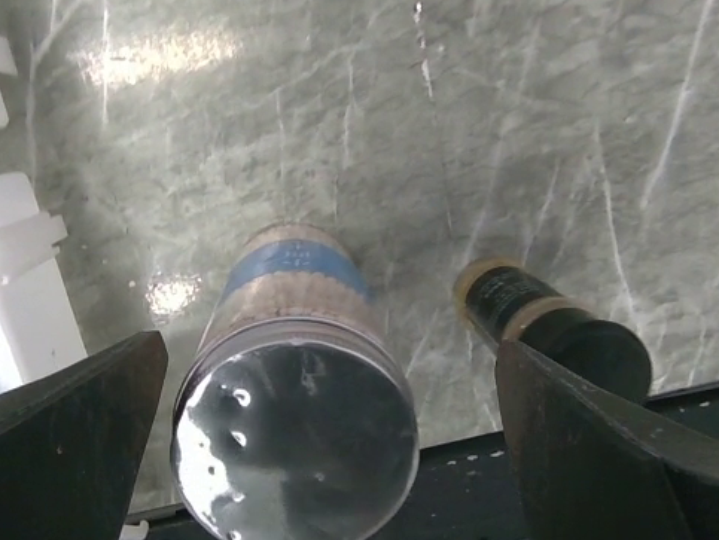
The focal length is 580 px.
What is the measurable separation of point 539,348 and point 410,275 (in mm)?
100

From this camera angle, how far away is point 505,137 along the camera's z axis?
0.886ft

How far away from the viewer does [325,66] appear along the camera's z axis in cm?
25.3

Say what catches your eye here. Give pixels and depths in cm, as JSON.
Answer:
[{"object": "small black-lidded jar", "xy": [541, 330], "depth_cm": 19.5}]

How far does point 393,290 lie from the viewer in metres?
0.281

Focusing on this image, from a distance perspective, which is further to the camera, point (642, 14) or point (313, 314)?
point (642, 14)

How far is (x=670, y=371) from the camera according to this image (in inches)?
12.23

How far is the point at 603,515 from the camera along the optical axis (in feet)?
0.283

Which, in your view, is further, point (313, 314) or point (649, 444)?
point (313, 314)

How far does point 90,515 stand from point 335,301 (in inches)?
3.04

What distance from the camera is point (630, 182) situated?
282 millimetres

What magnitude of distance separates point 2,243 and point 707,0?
1.016 ft

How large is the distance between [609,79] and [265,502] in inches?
9.45

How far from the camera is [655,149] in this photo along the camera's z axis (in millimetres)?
280

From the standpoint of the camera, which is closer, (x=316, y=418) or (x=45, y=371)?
(x=316, y=418)

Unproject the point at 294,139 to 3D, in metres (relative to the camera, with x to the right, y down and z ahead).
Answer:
(-0.029, -0.058, 0.259)

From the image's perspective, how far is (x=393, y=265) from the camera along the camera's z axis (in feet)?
0.912

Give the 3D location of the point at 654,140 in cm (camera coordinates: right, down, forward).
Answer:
(14.1, -6.2, 27.9)
